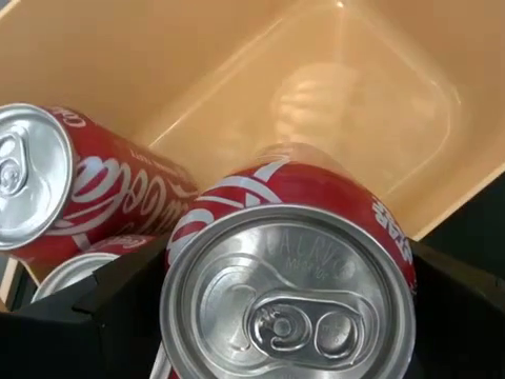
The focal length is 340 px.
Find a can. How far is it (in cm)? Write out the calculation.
Location: (55, 185)
Opposite edges: (28, 261), (99, 126)
Span in pixels = √((99 − 28)² + (261 − 126)²) = 153 px
True span ≈ 5.7 cm
Depth = focal length × true span / span in pixels = 340 × 5.7 / 153 = 12.7 cm
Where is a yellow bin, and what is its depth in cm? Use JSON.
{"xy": [427, 85], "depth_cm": 21.4}
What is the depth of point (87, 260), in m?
0.11
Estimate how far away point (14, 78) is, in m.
0.15
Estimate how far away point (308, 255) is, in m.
0.07
